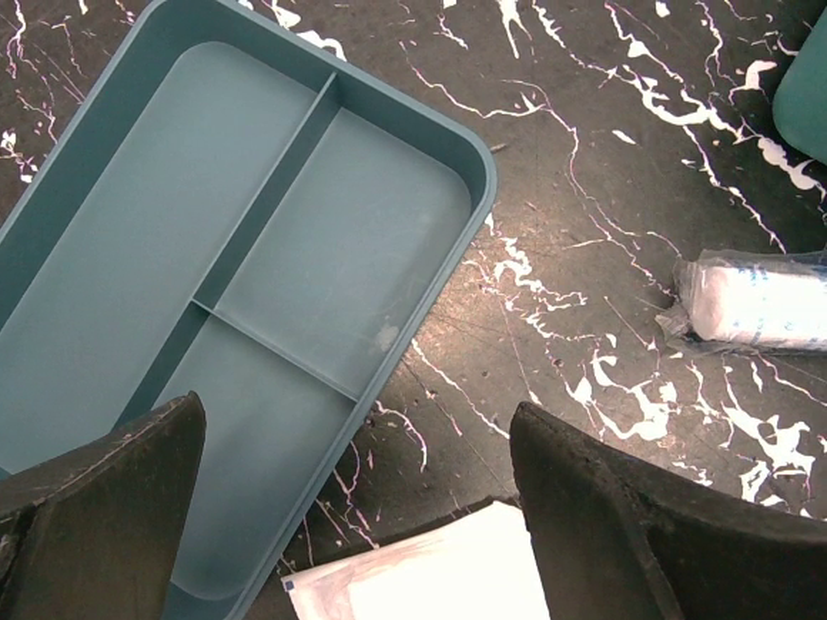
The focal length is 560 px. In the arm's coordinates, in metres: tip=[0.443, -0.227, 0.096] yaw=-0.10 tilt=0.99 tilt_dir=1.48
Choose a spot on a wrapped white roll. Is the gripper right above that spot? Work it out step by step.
Wrapped white roll: at (749, 300)
Going straight down, the gripper lands at: (359, 415)
Gap right in the picture ≈ 0.138 m
Gap up in the picture ≈ 0.041 m
Picture right, in the arm's axes = (cos(yaw), sin(yaw)) = (cos(-0.10), sin(-0.10)) = (0.995, -0.100)
Picture up, in the arm's axes = (-sin(yaw), cos(yaw)) = (0.100, 0.995)
Move = gap right × picture right + gap up × picture up = 0.138 × (0.995, -0.100) + 0.041 × (0.100, 0.995) = (0.141, 0.027) m
Goal = tip + move = (0.443, -0.227) + (0.141, 0.027) = (0.584, -0.200) m
Distance to move = √(0.141² + 0.027²) = 0.144 m
Lined up (within 0.02 m)? 0.144 ≥ 0.02, so no
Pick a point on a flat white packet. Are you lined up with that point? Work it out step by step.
Flat white packet: at (428, 606)
Going straight down, the gripper lands at: (359, 415)
Gap right in the picture ≈ 0.027 m
Gap up in the picture ≈ -0.075 m
Picture right, in the arm's axes = (cos(yaw), sin(yaw)) = (cos(-0.10), sin(-0.10)) = (0.995, -0.100)
Picture up, in the arm's axes = (-sin(yaw), cos(yaw)) = (0.100, 0.995)
Move = gap right × picture right + gap up × picture up = 0.027 × (0.995, -0.100) + (-0.075) × (0.100, 0.995) = (0.019, -0.077) m
Goal = tip + move = (0.443, -0.227) + (0.019, -0.077) = (0.462, -0.304) m
Distance to move = √(0.019² + (-0.077)²) = 0.079 m
Lined up (within 0.02 m)? 0.079 ≥ 0.02, so no
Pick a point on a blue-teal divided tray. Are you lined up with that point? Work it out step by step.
Blue-teal divided tray: at (86, 285)
Going straight down, the gripper lands at: (359, 415)
Gap right in the picture ≈ -0.116 m
Gap up in the picture ≈ 0.054 m
Picture right, in the arm's axes = (cos(yaw), sin(yaw)) = (cos(-0.10), sin(-0.10)) = (0.995, -0.100)
Picture up, in the arm's axes = (-sin(yaw), cos(yaw)) = (0.100, 0.995)
Move = gap right × picture right + gap up × picture up = -0.116 × (0.995, -0.100) + 0.054 × (0.100, 0.995) = (-0.110, 0.065) m
Goal = tip + move = (0.443, -0.227) + (-0.110, 0.065) = (0.333, -0.162) m
Distance to move = √((-0.110)² + 0.065²) = 0.128 m
Lined up (within 0.02 m)? 0.128 ≥ 0.02, so no
